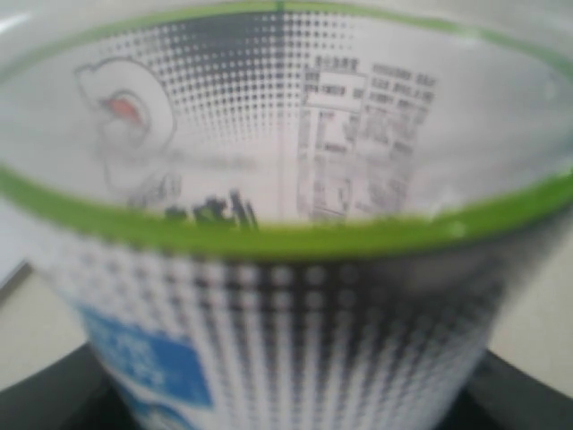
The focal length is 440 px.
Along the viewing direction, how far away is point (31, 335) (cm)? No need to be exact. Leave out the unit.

19

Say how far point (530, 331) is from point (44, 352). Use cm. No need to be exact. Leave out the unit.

20

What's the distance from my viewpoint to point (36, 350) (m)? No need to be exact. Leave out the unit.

0.19

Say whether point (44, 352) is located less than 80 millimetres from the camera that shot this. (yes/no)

no

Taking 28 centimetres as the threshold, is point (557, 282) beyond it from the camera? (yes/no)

no

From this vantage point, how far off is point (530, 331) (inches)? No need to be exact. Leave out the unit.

7

